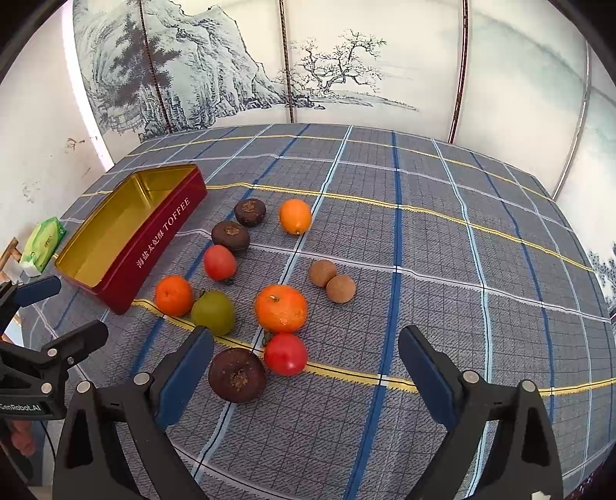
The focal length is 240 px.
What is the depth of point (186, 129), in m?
0.710
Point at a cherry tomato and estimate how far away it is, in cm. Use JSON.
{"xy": [285, 355], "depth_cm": 15.3}
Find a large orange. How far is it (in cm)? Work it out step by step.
Position in the image: (281, 309)
Edges: (254, 308), (307, 308)
Size in pixels = 307 - 254 = 53 px
Physical size: about 4.0 cm
Depth = focal length * physical size / size in pixels = 240 * 4.0 / 53 = 18.1 cm
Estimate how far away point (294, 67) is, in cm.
51.4
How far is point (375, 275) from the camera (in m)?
0.221
